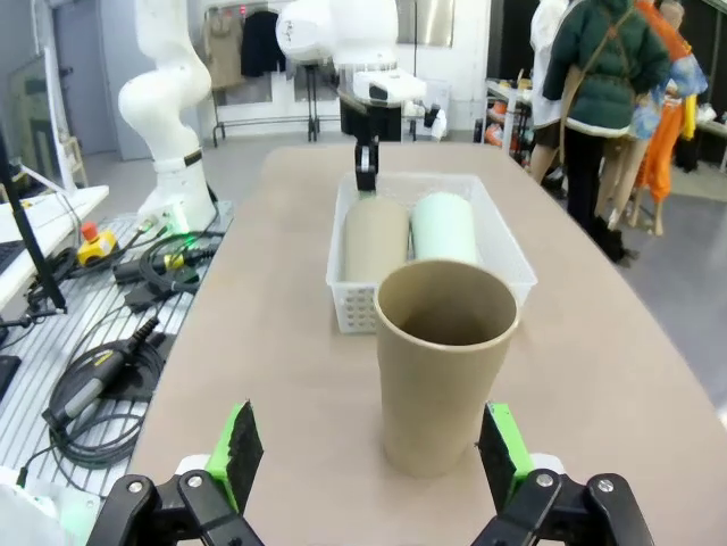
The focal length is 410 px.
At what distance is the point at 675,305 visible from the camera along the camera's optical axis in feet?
5.752

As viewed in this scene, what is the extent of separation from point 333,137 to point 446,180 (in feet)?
10.985

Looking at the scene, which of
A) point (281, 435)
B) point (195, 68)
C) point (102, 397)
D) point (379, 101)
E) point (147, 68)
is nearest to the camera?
point (281, 435)

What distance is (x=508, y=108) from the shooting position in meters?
2.659

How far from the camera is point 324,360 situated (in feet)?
1.350

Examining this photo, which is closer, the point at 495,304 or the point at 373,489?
the point at 495,304

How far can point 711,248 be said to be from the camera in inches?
88.52

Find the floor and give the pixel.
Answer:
(645, 294)

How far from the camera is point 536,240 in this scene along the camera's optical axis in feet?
1.985

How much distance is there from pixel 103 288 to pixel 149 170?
310.9cm

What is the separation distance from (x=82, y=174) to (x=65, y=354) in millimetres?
2961

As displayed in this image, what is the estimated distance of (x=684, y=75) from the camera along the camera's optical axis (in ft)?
4.528

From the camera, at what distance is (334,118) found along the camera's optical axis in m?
3.778

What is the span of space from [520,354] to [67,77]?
491.1 cm

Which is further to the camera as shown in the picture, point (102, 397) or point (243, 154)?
point (243, 154)

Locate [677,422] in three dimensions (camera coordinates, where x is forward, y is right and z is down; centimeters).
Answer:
(32.4, 32.2, 13.8)

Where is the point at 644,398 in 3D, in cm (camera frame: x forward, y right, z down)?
(35.4, 29.3, 11.6)

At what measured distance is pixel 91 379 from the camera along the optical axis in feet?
1.607
